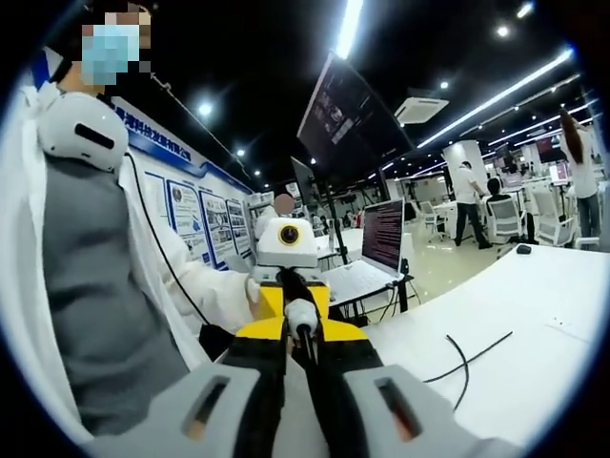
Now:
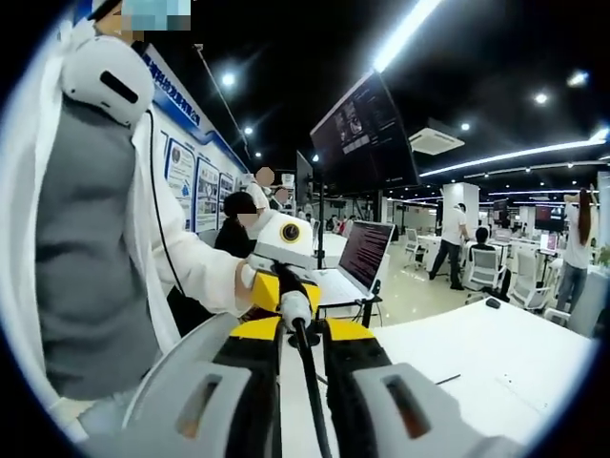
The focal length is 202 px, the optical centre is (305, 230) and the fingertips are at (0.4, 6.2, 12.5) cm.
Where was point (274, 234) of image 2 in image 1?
[273, 240]
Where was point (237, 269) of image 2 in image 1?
[245, 286]
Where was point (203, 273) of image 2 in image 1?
[215, 297]
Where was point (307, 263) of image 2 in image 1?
[315, 262]
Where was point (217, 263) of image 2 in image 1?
[226, 284]
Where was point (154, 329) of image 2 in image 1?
[184, 360]
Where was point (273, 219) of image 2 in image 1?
[268, 226]
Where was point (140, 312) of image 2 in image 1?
[165, 344]
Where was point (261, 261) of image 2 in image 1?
[266, 272]
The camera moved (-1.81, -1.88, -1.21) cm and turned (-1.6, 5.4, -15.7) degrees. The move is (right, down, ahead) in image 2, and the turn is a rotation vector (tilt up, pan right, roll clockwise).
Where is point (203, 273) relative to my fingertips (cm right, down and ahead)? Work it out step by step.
Same point in image 1: (215, 297)
Lens distortion: too large to triangulate
Estimated depth: about 31.4 cm
Right of the camera: about -17.7 cm
Down from the camera: about 7.4 cm
From the fingertips = (right, down, depth) - fingertips = (-17.7, 7.4, 31.4) - (0.4, 6.2, 12.5) = (-18.1, 1.2, 18.9) cm
Is that point where the fingertips would close? no
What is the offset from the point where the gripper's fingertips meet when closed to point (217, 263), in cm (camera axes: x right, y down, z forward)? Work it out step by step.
Same point in image 1: (226, 284)
Lens distortion: too large to triangulate
Estimated depth: about 32.6 cm
Right of the camera: about -15.2 cm
Down from the camera: about 5.8 cm
From the fingertips = (right, down, depth) - fingertips = (-15.2, 5.8, 32.6) - (0.4, 6.2, 12.5) = (-15.6, -0.4, 20.1) cm
Is that point where the fingertips would close? no
